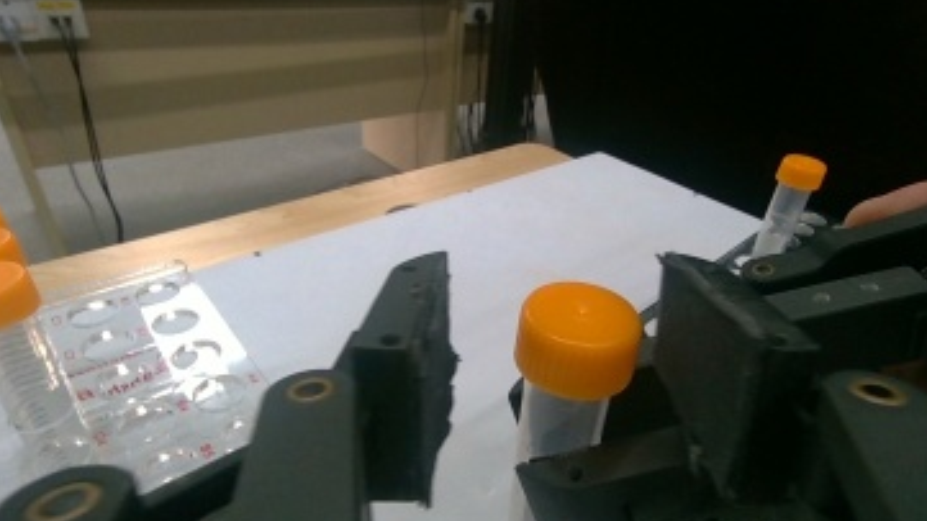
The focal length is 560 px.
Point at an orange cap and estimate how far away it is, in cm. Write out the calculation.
Pixel: (579, 332)
Endpoints: (520, 331), (634, 350)
Apparent size = √((634 - 520)² + (350 - 331)²) = 116 px
Real size ≈ 1.9 cm
Depth = focal length · real size / apparent size = 560 · 1.9 / 116 = 9.2 cm
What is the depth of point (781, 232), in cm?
30.0
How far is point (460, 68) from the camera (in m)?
1.769
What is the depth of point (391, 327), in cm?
8.1
